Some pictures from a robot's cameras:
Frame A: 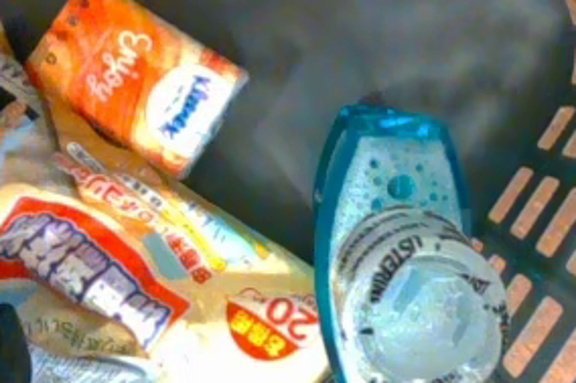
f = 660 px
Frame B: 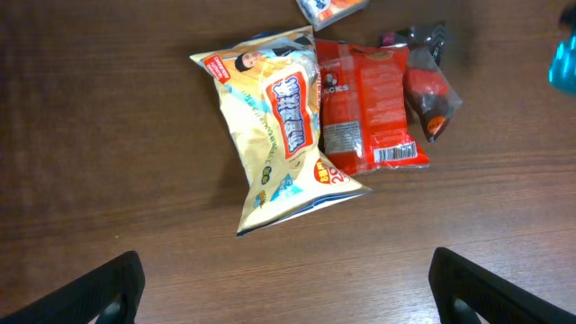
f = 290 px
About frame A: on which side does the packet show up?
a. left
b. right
a
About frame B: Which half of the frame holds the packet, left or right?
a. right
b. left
a
